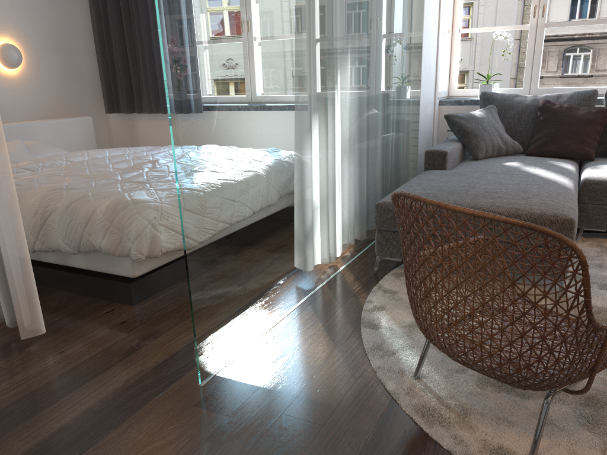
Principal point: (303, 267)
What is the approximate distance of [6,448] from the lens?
1.61m

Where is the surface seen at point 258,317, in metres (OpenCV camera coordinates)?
(-0.19, 0.22, 2.22)

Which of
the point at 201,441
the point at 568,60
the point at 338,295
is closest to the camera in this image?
the point at 201,441

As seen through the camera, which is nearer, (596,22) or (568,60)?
(596,22)

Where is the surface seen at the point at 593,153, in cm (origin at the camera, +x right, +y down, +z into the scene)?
(200, -78, 363)

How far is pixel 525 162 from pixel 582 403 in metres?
2.26

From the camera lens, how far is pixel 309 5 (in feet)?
7.42

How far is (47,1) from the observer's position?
4705mm

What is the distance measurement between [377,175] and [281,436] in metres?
2.12

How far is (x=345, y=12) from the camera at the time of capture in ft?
8.53

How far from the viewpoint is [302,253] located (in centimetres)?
251

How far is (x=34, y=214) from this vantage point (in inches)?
101

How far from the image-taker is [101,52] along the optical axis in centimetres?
502

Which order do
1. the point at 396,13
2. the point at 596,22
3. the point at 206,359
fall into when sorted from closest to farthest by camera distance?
the point at 206,359, the point at 396,13, the point at 596,22

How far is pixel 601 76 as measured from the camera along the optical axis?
50.2 metres

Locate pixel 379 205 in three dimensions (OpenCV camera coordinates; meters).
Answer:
(0.40, -0.32, 2.77)

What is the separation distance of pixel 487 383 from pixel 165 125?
14.1 ft

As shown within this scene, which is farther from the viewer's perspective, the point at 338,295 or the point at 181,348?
the point at 338,295

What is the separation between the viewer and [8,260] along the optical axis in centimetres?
207

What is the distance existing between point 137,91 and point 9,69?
3.49 ft

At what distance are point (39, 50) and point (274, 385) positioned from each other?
4.32 m

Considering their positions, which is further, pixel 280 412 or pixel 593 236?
pixel 593 236

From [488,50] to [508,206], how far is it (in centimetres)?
6039
